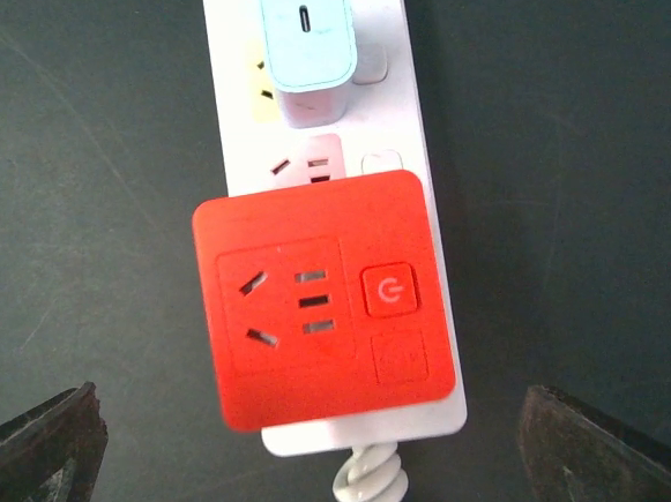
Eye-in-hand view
Operator: If objects were handed over in order from the top of the image to the bottom, which of the light blue plug or the red adapter block at 321,290 would be handed over last?
(1) the red adapter block (2) the light blue plug
Robot: 1
Operator: If a level laser beam moves downward across the image from its top, which of the light blue plug or the red adapter block at 321,290 does it cross first?
(1) the light blue plug (2) the red adapter block
Robot: 1
